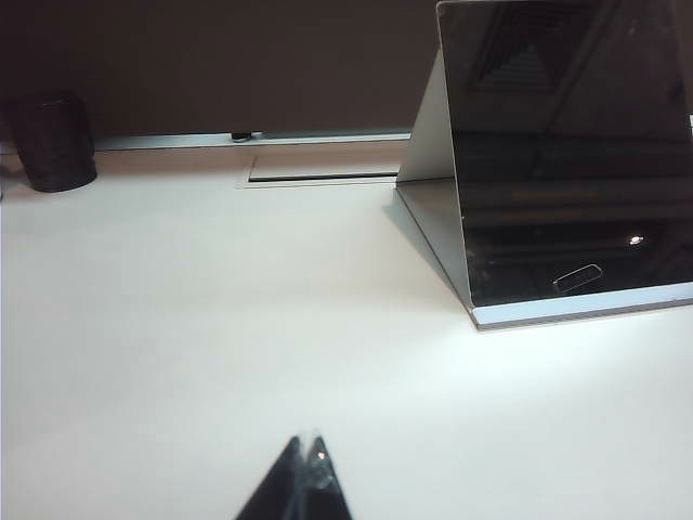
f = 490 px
Please determine how far apart the spot at (224, 469) and the spot at (90, 172) are. (Unit: inches)
18.0 in.
does the spot at (224, 469) sit further than 7 in away from the lens
Yep.
Between the spot at (373, 133) and the spot at (469, 390), how far is it, in inches?
18.5 in.
camera to the spot at (246, 93) distance pls
(Unit: inches)
25.3 in.
Of the spot at (90, 172) and the spot at (469, 390), which has the smaller depth?
The spot at (469, 390).
Which one is more distant from the lens: the spot at (590, 398) or the spot at (373, 133)?
The spot at (373, 133).
If you stretched a string from the spot at (246, 93) straight to the spot at (230, 195), how long would it be, in inches?
7.2 in.
Report the depth value at the spot at (230, 195). (Unit: inches)
21.0 in.
